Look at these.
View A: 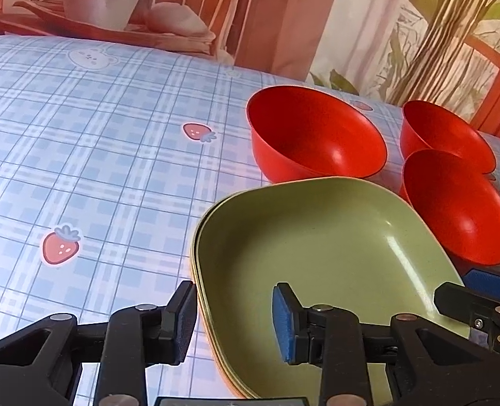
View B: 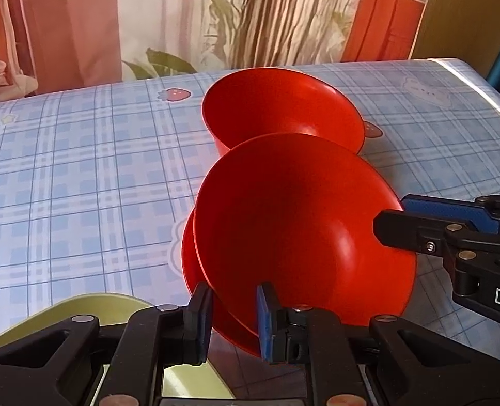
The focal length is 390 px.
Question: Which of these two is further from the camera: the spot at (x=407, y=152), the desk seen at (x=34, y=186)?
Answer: That's the spot at (x=407, y=152).

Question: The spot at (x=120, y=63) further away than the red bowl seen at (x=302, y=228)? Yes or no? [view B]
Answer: yes

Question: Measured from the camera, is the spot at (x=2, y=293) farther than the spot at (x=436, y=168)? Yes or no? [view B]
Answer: no

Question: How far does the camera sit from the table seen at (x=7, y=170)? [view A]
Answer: Estimated at 23.6 cm.

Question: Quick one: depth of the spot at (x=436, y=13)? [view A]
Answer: 42.1 cm, roughly.

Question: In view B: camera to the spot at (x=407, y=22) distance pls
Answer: About 41.6 cm.

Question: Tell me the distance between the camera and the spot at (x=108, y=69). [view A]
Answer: It's 35.0 cm away.

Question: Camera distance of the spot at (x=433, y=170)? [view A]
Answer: That's 28.7 cm.

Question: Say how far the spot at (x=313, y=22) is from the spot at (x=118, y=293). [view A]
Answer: 41.5 cm

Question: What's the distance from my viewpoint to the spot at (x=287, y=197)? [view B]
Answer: 20.8 cm or so.

